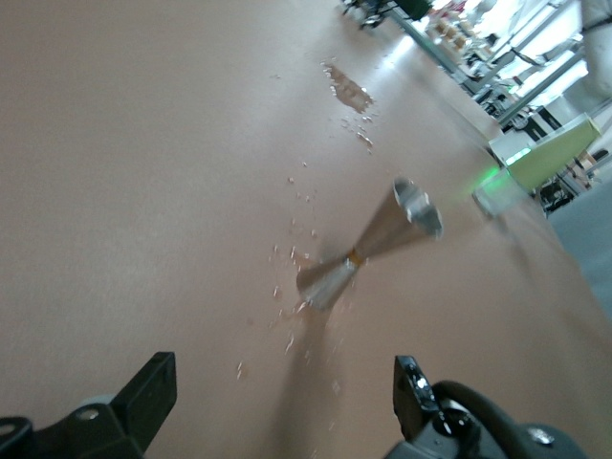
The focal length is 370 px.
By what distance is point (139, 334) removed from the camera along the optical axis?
20.8 cm

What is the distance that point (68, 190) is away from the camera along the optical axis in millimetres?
232

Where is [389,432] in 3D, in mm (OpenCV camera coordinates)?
(60, 149, 275)

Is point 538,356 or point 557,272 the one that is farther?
point 557,272

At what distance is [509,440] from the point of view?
97 millimetres

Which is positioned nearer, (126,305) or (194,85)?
(126,305)

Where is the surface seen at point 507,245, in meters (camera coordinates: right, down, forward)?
(0.387, 0.023, 0.718)

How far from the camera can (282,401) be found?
0.24 m

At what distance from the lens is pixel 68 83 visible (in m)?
0.28

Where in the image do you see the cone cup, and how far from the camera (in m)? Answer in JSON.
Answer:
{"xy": [373, 247], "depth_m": 0.276}

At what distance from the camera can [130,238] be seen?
239mm

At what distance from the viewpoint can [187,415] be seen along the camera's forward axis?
0.651 feet

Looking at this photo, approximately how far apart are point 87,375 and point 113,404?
8.4 cm

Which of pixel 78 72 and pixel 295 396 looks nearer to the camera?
pixel 295 396

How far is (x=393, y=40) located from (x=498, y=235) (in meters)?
0.92

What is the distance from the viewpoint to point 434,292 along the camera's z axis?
0.44 metres

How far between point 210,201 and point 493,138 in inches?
55.00

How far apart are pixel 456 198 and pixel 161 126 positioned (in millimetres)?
557
